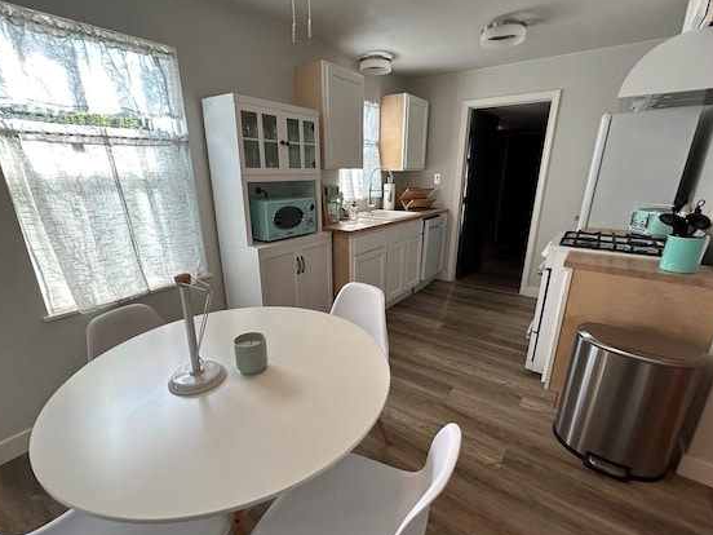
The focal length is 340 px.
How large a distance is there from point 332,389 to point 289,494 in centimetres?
34

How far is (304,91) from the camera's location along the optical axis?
9.35 feet

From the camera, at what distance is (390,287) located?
135 inches

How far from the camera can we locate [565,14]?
8.02 feet

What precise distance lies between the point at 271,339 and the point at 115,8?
1.95 meters

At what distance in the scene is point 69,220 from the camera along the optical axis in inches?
66.7

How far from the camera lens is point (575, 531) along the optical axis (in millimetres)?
1315

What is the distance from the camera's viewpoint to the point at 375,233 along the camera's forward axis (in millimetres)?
3065

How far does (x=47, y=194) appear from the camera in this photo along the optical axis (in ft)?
5.33

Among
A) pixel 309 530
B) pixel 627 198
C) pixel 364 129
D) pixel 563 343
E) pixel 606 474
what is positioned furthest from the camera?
pixel 364 129

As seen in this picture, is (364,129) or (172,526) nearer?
(172,526)

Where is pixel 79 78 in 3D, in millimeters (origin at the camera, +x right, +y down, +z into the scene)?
(-1372, -930, 1696)

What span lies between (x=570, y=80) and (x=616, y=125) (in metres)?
1.13

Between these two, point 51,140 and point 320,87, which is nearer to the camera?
point 51,140

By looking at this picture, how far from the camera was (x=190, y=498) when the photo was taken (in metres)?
0.67

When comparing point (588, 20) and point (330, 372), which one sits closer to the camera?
point (330, 372)

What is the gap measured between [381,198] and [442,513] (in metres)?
3.39

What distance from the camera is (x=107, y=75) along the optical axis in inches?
70.8

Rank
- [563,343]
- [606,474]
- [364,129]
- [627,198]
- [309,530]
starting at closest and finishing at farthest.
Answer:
[309,530], [606,474], [563,343], [627,198], [364,129]

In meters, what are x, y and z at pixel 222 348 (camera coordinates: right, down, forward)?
(-0.51, 0.31, 1.26)

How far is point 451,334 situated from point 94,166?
2762 millimetres

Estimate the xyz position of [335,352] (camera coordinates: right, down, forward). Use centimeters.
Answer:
(-8, 31, 122)

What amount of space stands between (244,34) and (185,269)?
5.61 feet
